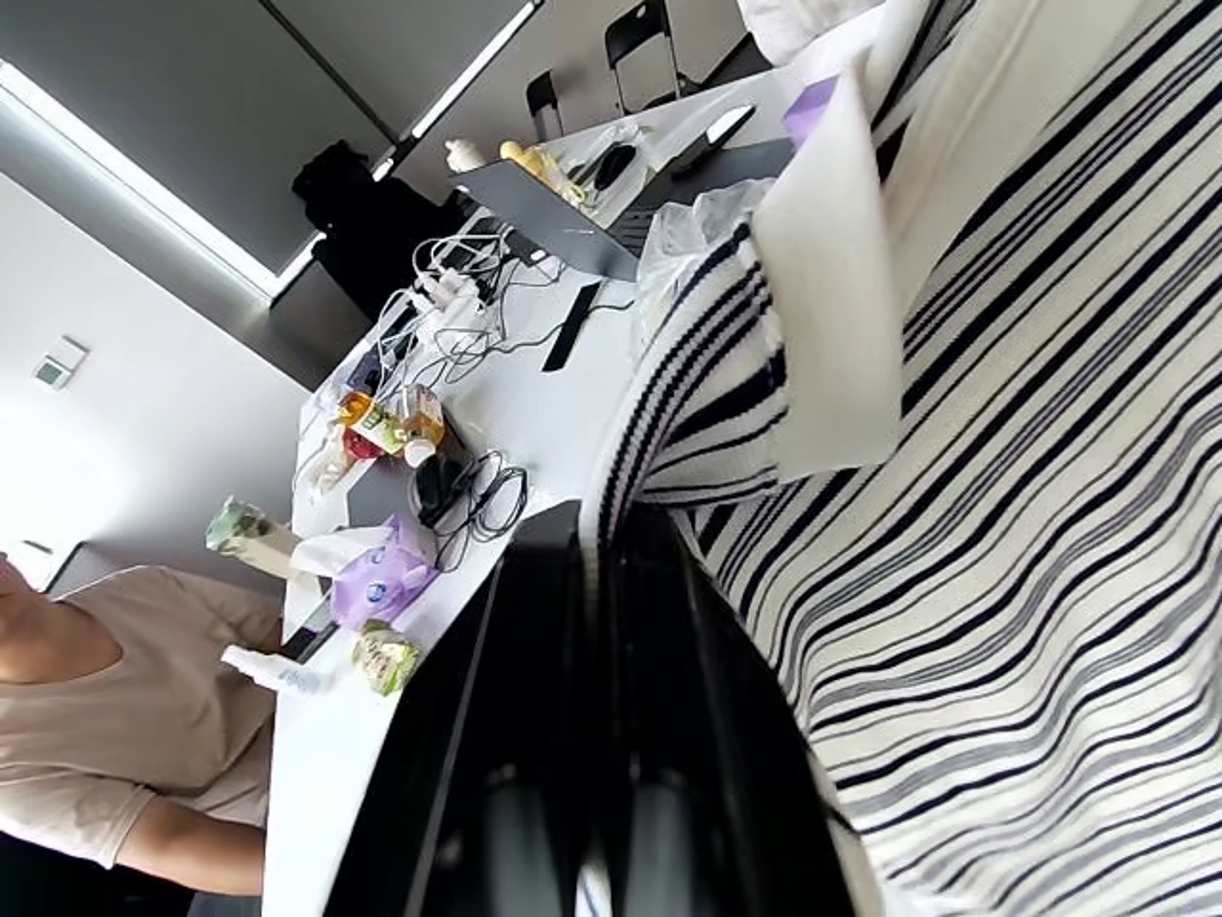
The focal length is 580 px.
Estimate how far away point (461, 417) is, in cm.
87.8
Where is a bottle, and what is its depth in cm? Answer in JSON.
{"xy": [422, 405], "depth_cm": 82.2}
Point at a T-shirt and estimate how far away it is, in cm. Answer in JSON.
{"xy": [167, 725], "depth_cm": 81.4}
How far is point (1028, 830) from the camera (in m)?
0.191
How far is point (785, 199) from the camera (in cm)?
7.8
